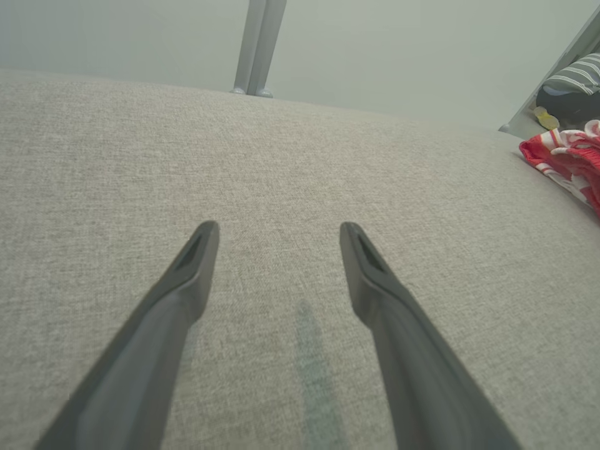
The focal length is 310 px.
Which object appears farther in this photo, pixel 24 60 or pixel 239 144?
pixel 24 60

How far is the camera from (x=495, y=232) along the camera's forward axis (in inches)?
8.82

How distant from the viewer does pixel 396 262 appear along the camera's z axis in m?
0.163

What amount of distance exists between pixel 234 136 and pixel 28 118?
116mm

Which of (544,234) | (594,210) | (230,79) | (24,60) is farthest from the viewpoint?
(230,79)

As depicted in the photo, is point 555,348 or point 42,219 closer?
point 42,219

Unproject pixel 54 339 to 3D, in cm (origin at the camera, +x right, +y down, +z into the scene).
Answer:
(-7.4, 3.5, 8.5)

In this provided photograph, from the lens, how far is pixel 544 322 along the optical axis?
17.4 cm

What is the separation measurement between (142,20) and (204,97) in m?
0.337

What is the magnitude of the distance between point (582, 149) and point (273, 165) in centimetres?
34.2

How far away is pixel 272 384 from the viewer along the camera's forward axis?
0.100 meters

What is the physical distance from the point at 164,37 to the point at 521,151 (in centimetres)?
54.1

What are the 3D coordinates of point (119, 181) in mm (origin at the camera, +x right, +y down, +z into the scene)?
(-86, -21, 137)

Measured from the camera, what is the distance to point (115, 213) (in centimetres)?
12.4

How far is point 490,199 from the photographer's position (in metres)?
0.263

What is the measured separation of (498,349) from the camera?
0.483 feet

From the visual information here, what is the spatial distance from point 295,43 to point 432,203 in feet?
1.622

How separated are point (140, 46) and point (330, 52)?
0.364 m

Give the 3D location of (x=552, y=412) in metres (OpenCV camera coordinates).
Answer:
(0.106, 0.079, 0.134)

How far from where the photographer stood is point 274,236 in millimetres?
146

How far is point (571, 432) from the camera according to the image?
0.424 ft

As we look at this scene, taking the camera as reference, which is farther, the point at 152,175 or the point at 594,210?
the point at 594,210

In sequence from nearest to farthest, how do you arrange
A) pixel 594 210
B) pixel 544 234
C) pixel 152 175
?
1. pixel 152 175
2. pixel 544 234
3. pixel 594 210
